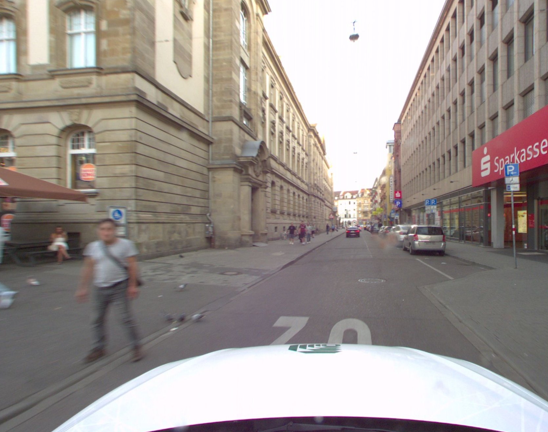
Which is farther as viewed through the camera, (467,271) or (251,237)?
(251,237)

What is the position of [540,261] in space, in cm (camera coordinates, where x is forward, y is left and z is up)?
(1056, -982, -165)

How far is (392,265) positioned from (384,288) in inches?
171

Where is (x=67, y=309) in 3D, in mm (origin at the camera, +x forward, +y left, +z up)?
(6185, 3685, -1684)

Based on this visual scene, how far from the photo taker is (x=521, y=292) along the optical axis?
6044 mm

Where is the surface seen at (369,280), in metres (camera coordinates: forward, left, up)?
(8.74, -2.75, -1.82)

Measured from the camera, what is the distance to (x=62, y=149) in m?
14.6

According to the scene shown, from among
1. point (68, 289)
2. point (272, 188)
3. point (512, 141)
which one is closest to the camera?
point (68, 289)

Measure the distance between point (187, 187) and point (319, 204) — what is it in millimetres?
42441

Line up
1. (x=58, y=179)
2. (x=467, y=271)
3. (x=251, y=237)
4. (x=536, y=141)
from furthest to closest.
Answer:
1. (x=251, y=237)
2. (x=58, y=179)
3. (x=536, y=141)
4. (x=467, y=271)

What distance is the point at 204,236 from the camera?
18.3m

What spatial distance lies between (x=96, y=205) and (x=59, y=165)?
2.51 meters

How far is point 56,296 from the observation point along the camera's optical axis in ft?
23.9

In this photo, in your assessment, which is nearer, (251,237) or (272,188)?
(251,237)

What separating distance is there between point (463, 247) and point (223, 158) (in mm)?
15293

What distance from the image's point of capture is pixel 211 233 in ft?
60.9

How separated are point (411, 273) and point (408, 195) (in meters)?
39.1

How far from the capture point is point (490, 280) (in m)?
7.61

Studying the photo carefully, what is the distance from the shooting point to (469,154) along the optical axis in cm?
2036

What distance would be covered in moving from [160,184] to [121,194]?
1.81 m

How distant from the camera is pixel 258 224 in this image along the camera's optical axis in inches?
917

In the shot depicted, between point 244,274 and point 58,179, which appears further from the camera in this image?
point 58,179

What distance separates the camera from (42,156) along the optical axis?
47.7 feet
